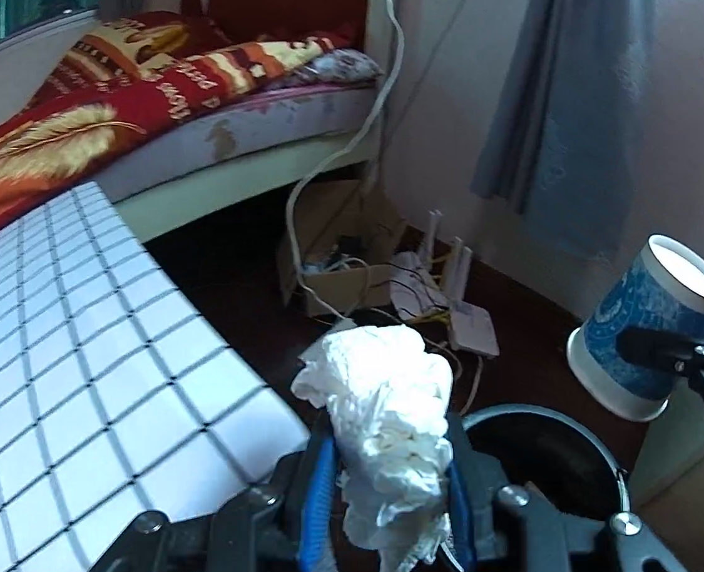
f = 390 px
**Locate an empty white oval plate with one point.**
I can't answer that: there isn't an empty white oval plate in the photo.

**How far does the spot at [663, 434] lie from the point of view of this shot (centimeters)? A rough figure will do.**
I'd say 50 cm.

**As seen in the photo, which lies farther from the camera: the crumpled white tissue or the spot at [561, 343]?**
That would be the spot at [561, 343].

